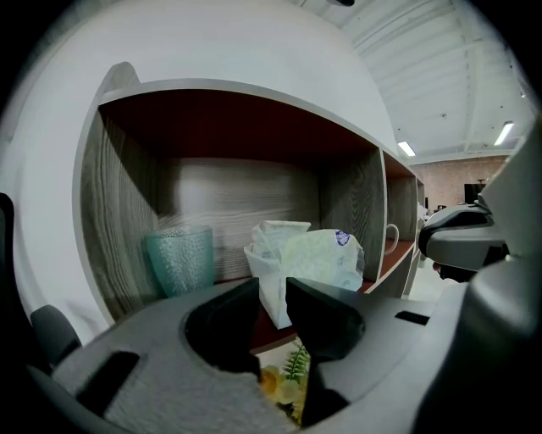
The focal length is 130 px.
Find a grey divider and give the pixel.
<347, 213>
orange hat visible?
nope
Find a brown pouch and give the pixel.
can't see any brown pouch
